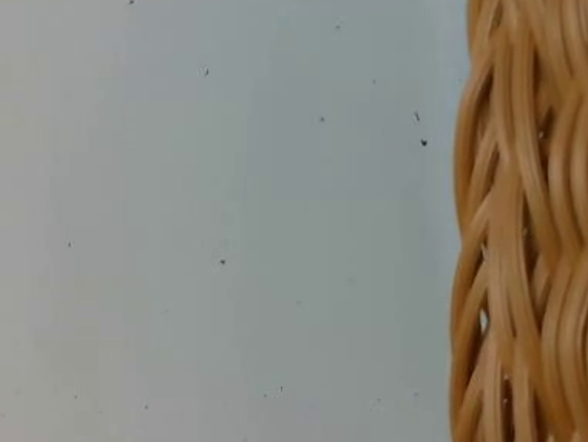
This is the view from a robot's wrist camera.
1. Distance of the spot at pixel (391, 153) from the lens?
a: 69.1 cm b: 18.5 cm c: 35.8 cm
c
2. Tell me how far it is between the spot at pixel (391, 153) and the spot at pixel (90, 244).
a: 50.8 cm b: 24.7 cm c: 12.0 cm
c
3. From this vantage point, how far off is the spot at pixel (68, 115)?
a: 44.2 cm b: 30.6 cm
b
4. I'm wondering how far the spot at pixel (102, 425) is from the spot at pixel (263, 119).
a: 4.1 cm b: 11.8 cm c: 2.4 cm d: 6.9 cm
b
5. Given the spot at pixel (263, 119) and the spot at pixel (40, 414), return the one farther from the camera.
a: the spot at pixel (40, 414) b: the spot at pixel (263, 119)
b
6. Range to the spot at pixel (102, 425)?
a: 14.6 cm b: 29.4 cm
b
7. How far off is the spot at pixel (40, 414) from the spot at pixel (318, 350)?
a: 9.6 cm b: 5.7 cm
a
